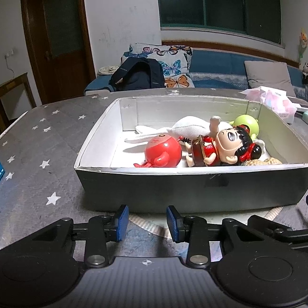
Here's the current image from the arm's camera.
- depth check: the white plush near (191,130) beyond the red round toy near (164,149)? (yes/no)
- yes
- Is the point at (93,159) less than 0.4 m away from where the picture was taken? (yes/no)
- yes
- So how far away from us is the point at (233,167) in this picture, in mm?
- 147 mm
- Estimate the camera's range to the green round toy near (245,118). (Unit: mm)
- 266 mm
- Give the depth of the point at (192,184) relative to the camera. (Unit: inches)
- 6.0 in
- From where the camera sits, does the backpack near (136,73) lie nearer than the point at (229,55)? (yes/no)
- yes
